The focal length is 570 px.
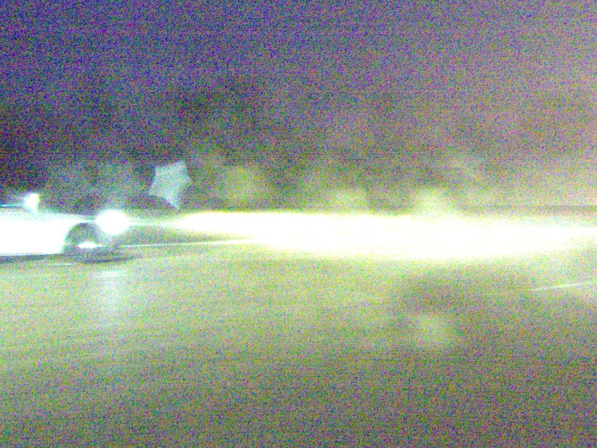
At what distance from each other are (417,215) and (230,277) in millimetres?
11495

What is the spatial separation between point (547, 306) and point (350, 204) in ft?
34.8

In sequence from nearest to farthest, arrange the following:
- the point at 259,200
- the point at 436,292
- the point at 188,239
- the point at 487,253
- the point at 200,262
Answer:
1. the point at 436,292
2. the point at 200,262
3. the point at 487,253
4. the point at 188,239
5. the point at 259,200

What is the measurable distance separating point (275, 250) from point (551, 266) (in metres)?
5.36

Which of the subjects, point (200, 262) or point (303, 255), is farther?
point (303, 255)

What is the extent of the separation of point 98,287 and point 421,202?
13.3m

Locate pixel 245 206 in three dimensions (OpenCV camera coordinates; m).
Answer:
(-1.47, -0.49, 15.81)

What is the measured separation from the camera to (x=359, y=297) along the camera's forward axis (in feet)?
25.4

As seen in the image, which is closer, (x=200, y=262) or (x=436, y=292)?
(x=436, y=292)

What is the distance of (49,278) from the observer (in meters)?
8.38

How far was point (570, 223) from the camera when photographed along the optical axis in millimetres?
22369

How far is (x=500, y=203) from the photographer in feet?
69.7

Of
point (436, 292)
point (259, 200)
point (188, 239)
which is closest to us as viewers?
point (436, 292)

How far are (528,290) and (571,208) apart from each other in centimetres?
1700

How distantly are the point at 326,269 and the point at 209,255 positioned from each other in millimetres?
2611

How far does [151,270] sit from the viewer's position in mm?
9170

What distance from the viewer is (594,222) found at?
2316 cm

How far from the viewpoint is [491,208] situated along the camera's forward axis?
2096cm

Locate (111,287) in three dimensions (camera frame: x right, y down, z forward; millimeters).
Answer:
(-2585, 831, 7918)

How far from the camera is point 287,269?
381 inches

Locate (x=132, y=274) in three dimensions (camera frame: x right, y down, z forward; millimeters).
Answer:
(-2562, 742, 8865)

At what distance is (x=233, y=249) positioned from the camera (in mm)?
12044
